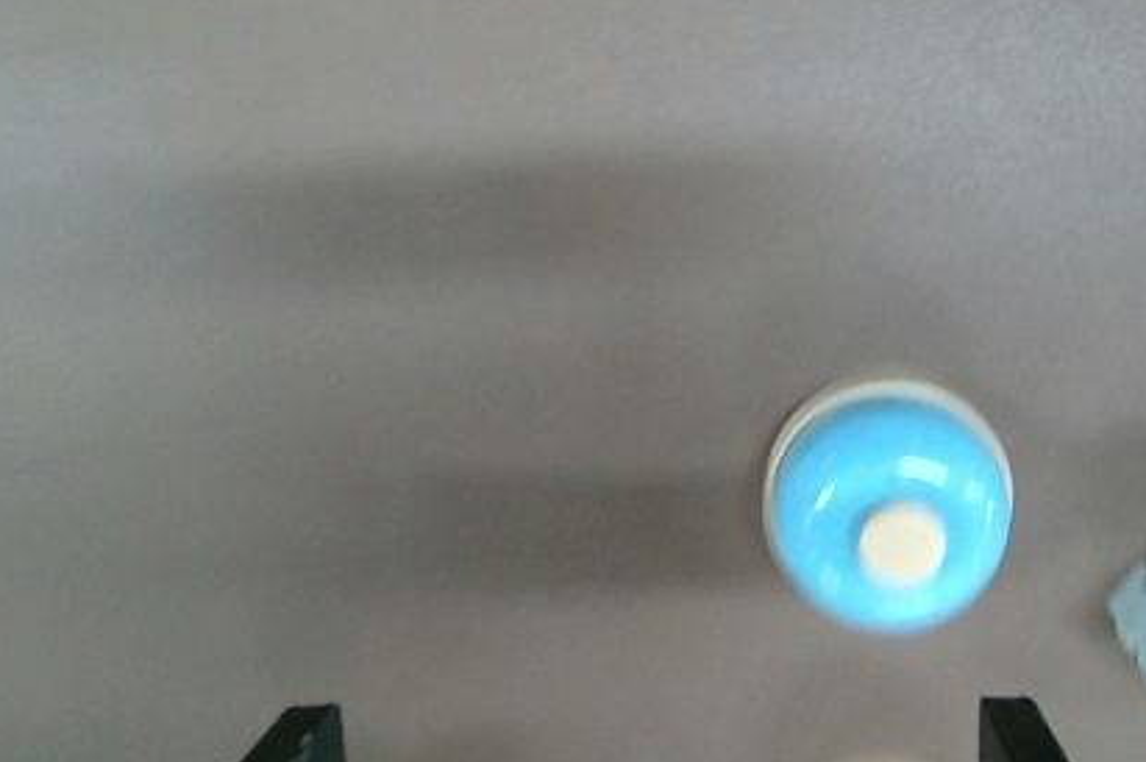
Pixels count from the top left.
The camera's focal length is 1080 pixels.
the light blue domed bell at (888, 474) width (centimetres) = 6.1
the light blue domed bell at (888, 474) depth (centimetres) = 25.6
